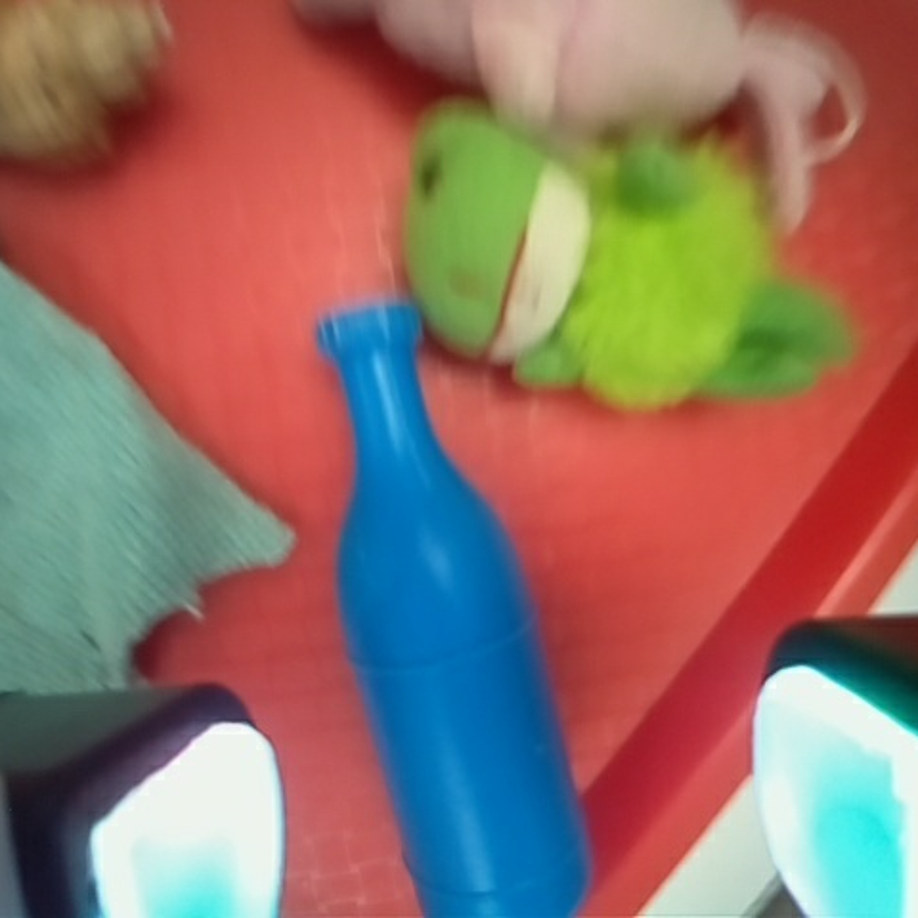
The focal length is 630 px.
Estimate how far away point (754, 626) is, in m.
0.130
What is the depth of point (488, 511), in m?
0.107
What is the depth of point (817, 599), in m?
0.125
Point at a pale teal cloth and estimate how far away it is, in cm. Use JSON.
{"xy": [85, 524], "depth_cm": 11.0}
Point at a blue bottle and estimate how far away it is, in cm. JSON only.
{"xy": [438, 612], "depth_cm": 9.8}
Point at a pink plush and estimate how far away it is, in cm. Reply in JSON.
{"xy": [574, 71], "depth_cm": 9.1}
